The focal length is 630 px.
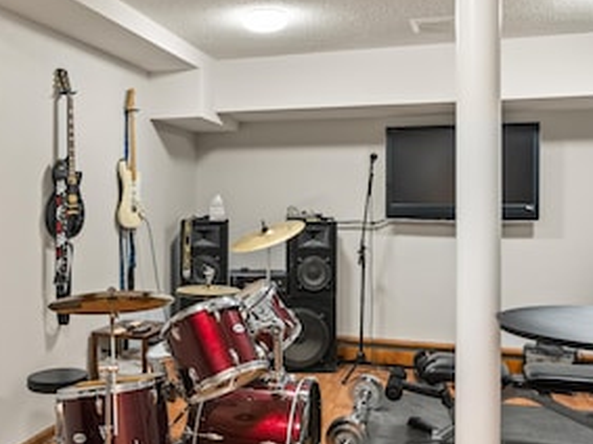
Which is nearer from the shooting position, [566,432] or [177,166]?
[566,432]

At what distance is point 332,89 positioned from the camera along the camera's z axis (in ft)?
15.6

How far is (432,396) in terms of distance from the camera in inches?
177

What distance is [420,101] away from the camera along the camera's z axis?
463cm

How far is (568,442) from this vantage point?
149 inches

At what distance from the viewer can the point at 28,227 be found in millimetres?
3250

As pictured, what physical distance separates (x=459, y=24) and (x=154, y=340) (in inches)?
78.6

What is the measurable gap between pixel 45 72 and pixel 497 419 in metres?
2.83

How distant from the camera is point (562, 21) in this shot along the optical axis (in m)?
4.09

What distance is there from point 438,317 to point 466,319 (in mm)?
3499

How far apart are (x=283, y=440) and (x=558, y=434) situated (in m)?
2.15

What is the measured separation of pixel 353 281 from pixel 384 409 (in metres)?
1.51

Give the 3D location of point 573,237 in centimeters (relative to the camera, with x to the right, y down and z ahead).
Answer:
(210, 11, 518)

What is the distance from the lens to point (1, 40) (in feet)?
9.93

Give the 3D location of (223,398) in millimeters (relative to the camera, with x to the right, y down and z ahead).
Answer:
(-313, 728, 2610)

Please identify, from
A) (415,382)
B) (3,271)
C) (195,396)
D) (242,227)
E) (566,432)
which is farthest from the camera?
(242,227)

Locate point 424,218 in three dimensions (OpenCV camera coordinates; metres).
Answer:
(1.01, -0.03, 5.29)

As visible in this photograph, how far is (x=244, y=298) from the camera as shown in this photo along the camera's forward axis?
2.65 meters

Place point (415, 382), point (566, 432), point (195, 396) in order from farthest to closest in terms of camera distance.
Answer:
point (415, 382), point (566, 432), point (195, 396)

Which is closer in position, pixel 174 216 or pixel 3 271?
pixel 3 271

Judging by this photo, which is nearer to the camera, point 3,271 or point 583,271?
point 3,271

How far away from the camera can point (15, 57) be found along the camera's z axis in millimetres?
3143

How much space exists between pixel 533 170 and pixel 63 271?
355 cm
